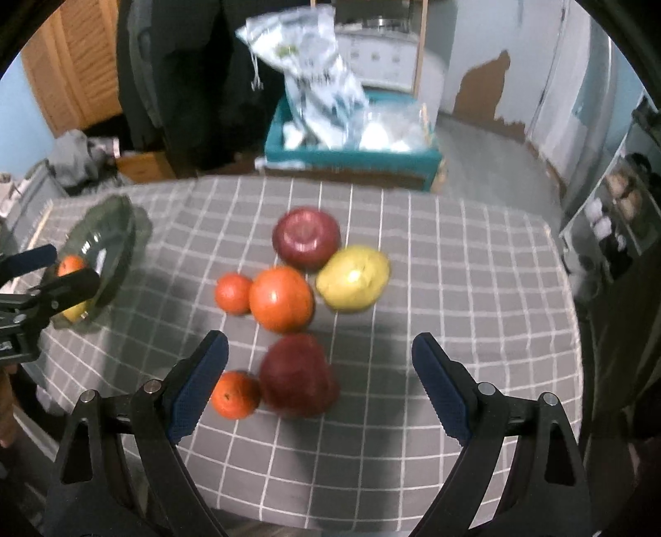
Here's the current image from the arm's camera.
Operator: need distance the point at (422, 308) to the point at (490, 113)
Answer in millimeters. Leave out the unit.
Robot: 1614
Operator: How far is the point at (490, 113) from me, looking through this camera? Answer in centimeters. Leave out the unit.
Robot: 110.4
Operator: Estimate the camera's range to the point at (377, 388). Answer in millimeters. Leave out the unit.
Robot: 227
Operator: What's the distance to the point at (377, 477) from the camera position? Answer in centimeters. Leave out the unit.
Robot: 16.7
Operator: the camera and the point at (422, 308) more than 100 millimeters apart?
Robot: Yes
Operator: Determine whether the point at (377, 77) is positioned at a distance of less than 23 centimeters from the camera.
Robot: No
